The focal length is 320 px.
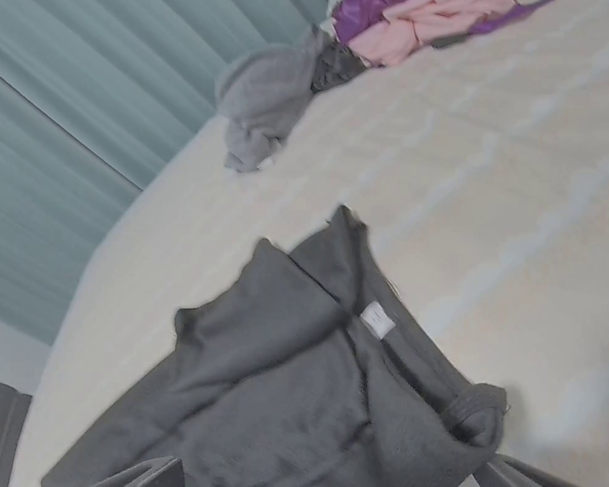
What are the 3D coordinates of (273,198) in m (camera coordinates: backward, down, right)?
(-0.375, -0.053, -0.036)

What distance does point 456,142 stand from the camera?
23.5cm

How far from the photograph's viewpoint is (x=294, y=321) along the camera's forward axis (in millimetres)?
203

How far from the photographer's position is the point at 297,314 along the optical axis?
0.679 ft

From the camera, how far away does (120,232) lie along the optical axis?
3.635 feet

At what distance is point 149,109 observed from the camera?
58.44 inches

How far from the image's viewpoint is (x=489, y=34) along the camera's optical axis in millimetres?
316

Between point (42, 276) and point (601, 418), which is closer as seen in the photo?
point (601, 418)

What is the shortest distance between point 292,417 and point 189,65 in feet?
5.495

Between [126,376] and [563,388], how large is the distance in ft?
1.468

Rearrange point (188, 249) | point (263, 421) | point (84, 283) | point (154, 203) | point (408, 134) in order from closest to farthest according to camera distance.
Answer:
point (263, 421) → point (408, 134) → point (188, 249) → point (154, 203) → point (84, 283)

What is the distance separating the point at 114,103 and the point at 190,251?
1429 millimetres

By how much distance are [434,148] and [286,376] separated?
207 mm

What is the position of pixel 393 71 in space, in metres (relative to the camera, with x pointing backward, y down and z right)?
(-0.400, -0.232, 0.115)

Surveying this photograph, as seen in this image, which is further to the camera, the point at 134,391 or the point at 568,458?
the point at 134,391

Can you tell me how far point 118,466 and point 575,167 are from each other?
1.469 feet

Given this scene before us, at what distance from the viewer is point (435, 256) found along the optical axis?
182 millimetres

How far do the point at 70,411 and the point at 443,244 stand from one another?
657mm

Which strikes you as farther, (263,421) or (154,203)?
(154,203)

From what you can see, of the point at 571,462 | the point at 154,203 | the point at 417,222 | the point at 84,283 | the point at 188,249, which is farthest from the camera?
the point at 84,283

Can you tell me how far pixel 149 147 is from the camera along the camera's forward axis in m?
1.578

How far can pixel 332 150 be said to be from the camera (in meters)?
0.356

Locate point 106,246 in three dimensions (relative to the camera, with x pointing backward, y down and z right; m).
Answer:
(-1.202, -0.013, -0.811)
